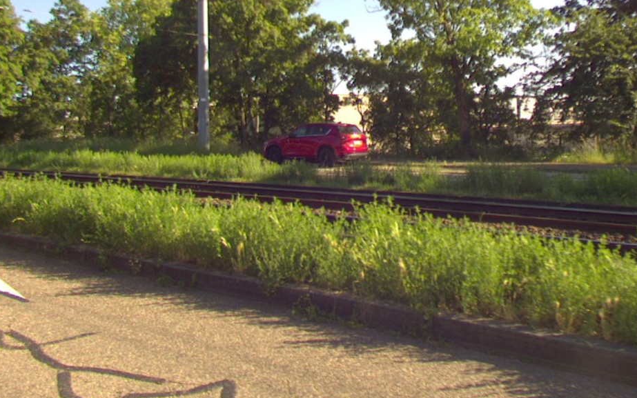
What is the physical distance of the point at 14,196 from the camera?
9.25 meters

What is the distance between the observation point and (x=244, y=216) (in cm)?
1148

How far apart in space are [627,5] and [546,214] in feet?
90.1

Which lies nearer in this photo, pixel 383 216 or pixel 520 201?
pixel 383 216

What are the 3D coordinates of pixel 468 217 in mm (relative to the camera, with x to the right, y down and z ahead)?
(2364, 276, 10777)

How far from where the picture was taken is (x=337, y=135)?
25438 millimetres

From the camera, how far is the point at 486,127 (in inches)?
1248

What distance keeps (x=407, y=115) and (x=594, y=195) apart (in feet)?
76.0

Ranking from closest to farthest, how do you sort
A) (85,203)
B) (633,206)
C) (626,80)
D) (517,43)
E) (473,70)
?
1. (85,203)
2. (633,206)
3. (626,80)
4. (517,43)
5. (473,70)

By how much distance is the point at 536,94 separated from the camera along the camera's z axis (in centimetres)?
2948

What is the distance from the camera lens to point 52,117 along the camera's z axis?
5590 cm

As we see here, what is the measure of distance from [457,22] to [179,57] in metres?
20.5

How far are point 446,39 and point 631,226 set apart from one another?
1971cm

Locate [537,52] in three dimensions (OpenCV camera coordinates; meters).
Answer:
(8.96, -5.81, 27.28)

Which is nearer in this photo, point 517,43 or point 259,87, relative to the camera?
point 517,43

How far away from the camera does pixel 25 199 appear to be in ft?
31.2

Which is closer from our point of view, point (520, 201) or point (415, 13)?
point (520, 201)

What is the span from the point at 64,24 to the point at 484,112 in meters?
44.9

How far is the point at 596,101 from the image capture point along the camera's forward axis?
2587 cm

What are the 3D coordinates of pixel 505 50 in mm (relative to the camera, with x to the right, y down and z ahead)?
(7611, -5829, 27204)

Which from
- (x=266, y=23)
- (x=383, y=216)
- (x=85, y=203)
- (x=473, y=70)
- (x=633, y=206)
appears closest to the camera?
(x=85, y=203)

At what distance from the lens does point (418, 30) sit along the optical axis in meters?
29.7

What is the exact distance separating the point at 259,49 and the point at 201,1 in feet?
18.5
